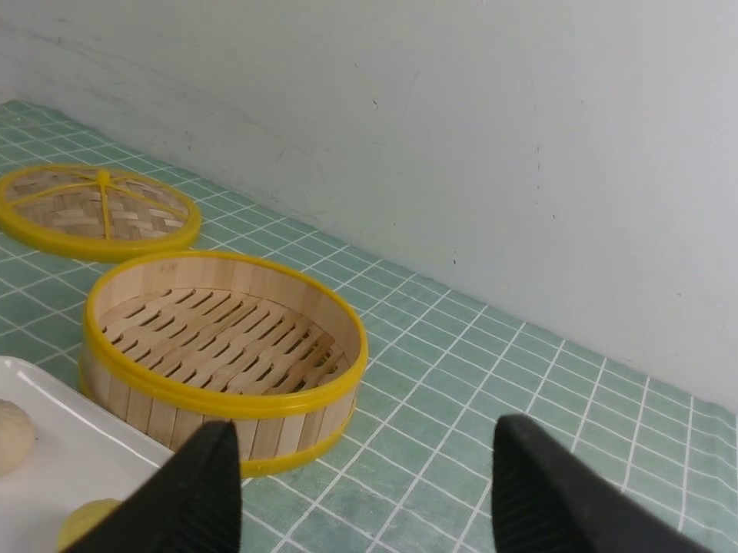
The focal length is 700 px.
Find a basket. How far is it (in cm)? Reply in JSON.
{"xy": [223, 399], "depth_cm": 46.5}
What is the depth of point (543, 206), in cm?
78.5
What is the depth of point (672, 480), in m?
0.621
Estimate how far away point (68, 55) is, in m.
1.055
